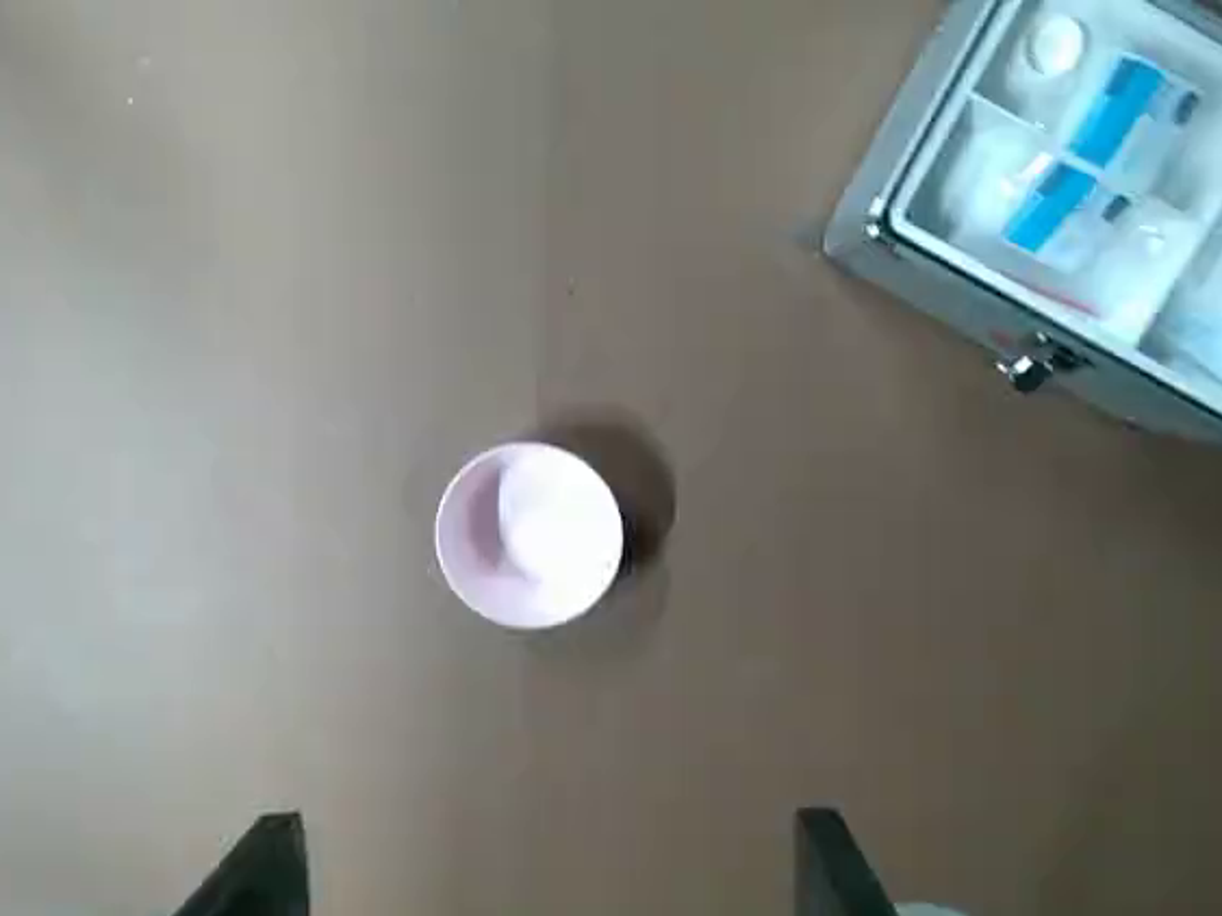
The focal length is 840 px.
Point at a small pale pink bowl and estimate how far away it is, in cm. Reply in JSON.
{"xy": [517, 598], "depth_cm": 57.0}
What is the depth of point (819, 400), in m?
0.555
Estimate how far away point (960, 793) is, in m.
0.614
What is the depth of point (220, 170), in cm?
53.2
